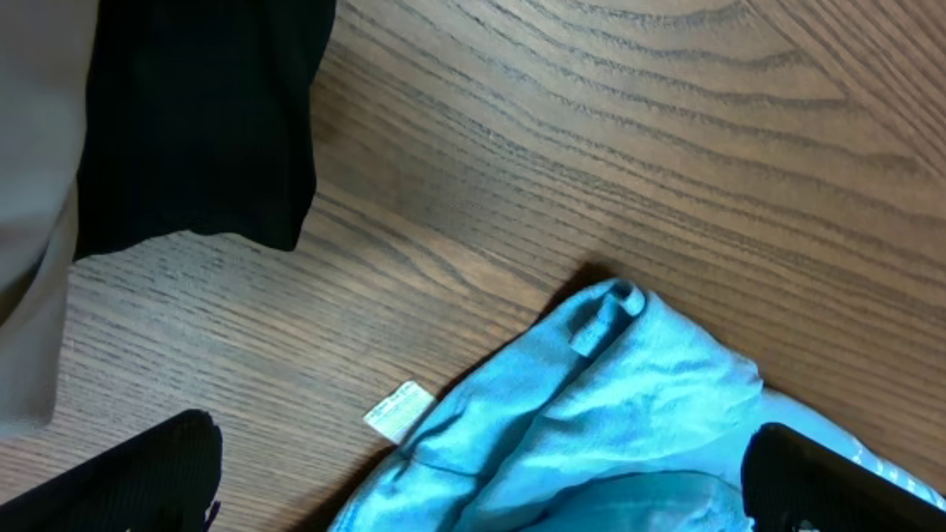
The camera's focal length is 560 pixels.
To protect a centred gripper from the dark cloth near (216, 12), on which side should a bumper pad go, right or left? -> left
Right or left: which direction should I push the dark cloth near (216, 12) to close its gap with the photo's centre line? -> right
